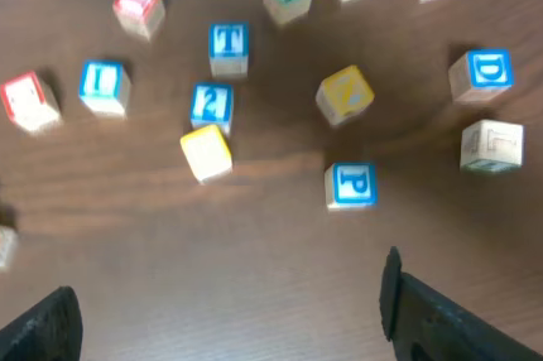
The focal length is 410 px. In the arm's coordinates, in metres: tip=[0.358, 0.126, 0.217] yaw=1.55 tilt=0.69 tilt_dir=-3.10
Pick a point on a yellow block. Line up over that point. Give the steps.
Yellow block: at (207, 153)
Where the gripper would land: (241, 291)
Gap right in the picture ~ -0.024 m
Gap up in the picture ~ 0.099 m
Picture right, in the arm's axes = (cos(yaw), sin(yaw)) = (cos(1.55), sin(1.55)) = (0.021, 1.000)
Picture up, in the arm's axes = (-sin(yaw), cos(yaw)) = (-1.000, 0.021)
Move = gap right * picture right + gap up * picture up = -0.024 * (0.021, 1.000) + 0.099 * (-1.000, 0.021) = (-0.100, -0.022) m
Target = tip + move = (0.358, 0.126) + (-0.100, -0.022) = (0.258, 0.104) m
Distance to move = sqrt((-0.100)**2 + (-0.022)**2) = 0.102 m
Lined up already (within 0.02 m)? 0.102 >= 0.02, so no
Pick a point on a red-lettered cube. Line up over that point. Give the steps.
Red-lettered cube: at (140, 4)
Where the gripper would land: (241, 291)
Gap right in the picture ~ -0.080 m
Gap up in the picture ~ 0.221 m
Picture right, in the arm's axes = (cos(yaw), sin(yaw)) = (cos(1.55), sin(1.55)) = (0.021, 1.000)
Picture up, in the arm's axes = (-sin(yaw), cos(yaw)) = (-1.000, 0.021)
Move = gap right * picture right + gap up * picture up = -0.080 * (0.021, 1.000) + 0.221 * (-1.000, 0.021) = (-0.223, -0.075) m
Target = tip + move = (0.358, 0.126) + (-0.223, -0.075) = (0.135, 0.051) m
Distance to move = sqrt((-0.223)**2 + (-0.075)**2) = 0.235 m
Lined up already (within 0.02 m)? 0.235 >= 0.02, so no
